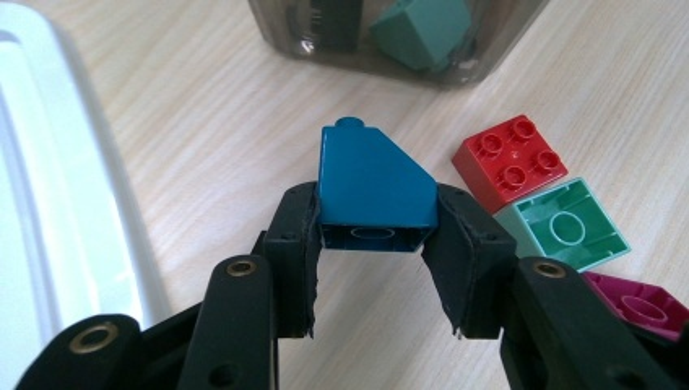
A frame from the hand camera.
What depth does the camera see the blue sloped plastic brick at x=372, y=182 at? Measure in inches. Digits only. Answer: 4.0
What depth does the camera see the spot at x=348, y=26 at? Measure in inches. Digits only. Answer: 6.0
What depth does the camera see the spot at x=667, y=125 at? Measure in inches. Digits only. Answer: 6.8
What depth does the camera see the spot at x=493, y=137 at? Measure in inches. Digits only. Answer: 5.8
